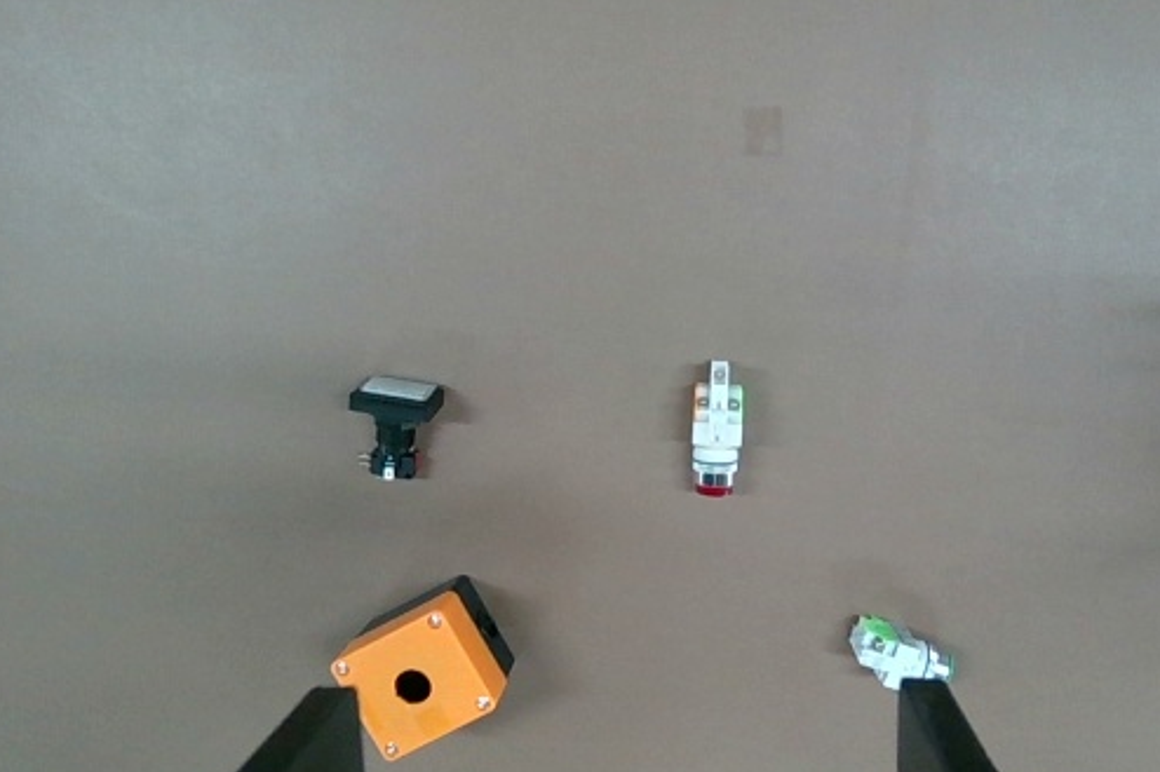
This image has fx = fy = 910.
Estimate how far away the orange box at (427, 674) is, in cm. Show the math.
Physical size ≈ 7.7 cm
Edge pixels: (395, 618), (458, 728)
Size in the image = sqrt((458 - 395)^2 + (728 - 618)^2) = 127 px
Distance from the camera = focal length * physical size / size in the image = 910 * 7.7 / 127 = 55.2 cm
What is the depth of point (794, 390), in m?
0.587
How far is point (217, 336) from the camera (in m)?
0.582
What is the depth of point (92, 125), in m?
0.565
